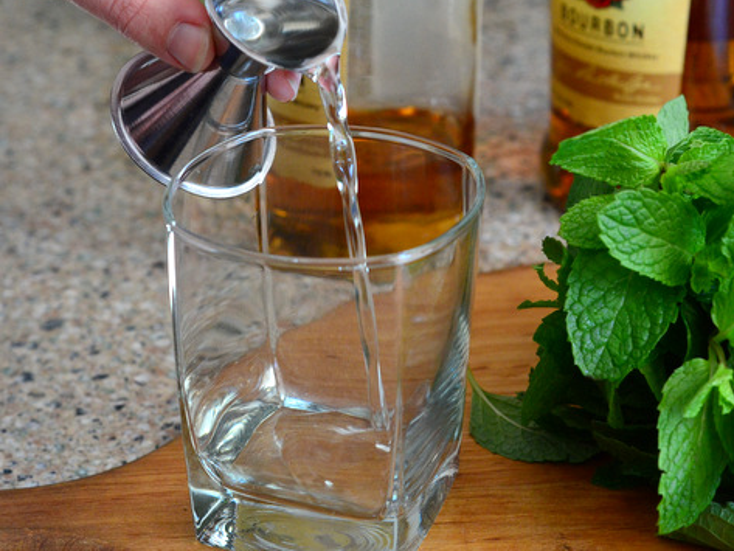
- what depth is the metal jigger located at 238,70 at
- 0.497m.
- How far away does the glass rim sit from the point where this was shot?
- 0.412m.
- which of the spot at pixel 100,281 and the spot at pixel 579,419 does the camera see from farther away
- The spot at pixel 100,281.
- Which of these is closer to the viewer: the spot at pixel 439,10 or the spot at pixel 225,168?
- The spot at pixel 225,168.
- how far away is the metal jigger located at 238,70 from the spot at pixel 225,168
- 0.042m.
